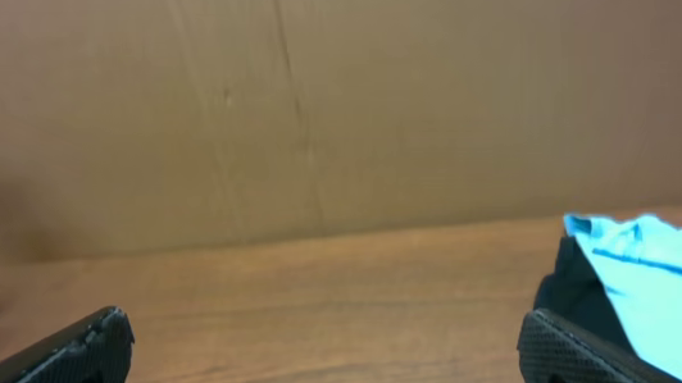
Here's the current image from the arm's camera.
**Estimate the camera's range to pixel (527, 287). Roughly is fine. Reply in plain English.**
As far as I can tell, pixel (527, 287) is 521 millimeters from the camera.

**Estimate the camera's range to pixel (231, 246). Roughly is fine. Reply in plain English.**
As far as I can tell, pixel (231, 246) is 710 millimeters from the camera.

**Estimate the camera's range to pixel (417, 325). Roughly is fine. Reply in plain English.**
As far as I can tell, pixel (417, 325) is 491 millimeters from the camera.

